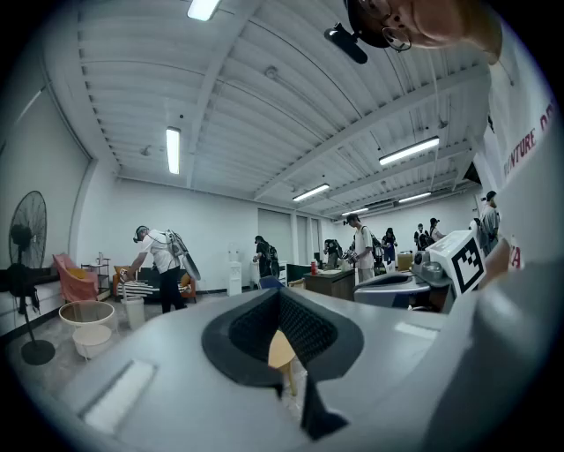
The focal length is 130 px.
Prompt: Please tell me the depth of pixel (264, 192) as seen from the camera.
Response: Pixel (264, 192) sits about 374 cm away.

Prompt: Is it more than 100 cm from the camera to pixel (238, 264)? Reply YES or NO.
Response: YES

Prompt: depth from camera for pixel (238, 154)
Response: About 239 cm.

Prompt: Compute the depth of pixel (294, 189) in camera coordinates.
Response: Roughly 347 cm from the viewpoint.

Prompt: How far off is pixel (290, 175) from whoever took this picture?
Response: Estimated at 285 cm.

Prompt: distance from camera to pixel (338, 161)?
Response: 269 cm from the camera.

